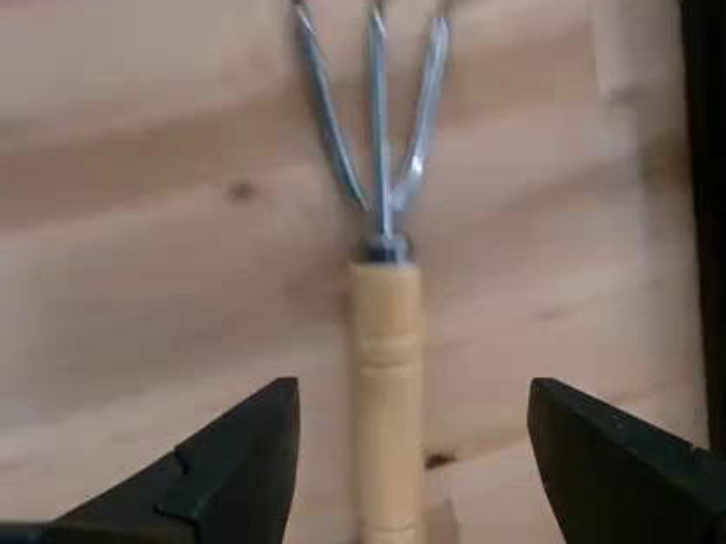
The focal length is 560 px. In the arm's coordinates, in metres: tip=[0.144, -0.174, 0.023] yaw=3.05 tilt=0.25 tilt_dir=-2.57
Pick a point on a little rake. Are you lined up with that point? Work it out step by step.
Little rake: pixel (382, 250)
Going straight down, the gripper lands at: (384, 345)
Error right in the image ≈ 0.000 m
Error up in the image ≈ 0.024 m
Image right, in the arm's axes = (cos(yaw), sin(yaw)) = (cos(3.05), sin(3.05)) = (-0.996, 0.091)
Image up, in the arm's axes = (-sin(yaw), cos(yaw)) = (-0.091, -0.996)
Move = error right × image right + error up × image up = 0.000 × (-0.996, 0.091) + 0.024 × (-0.091, -0.996) = (-0.002, -0.024) m
Target = tip + move = (0.144, -0.174) + (-0.002, -0.024) = (0.142, -0.198) m
Length of the move = √((-0.002)² + (-0.024)²) = 0.024 m
Lined up (within 0.02 m)? 0.024 ≥ 0.02, so no
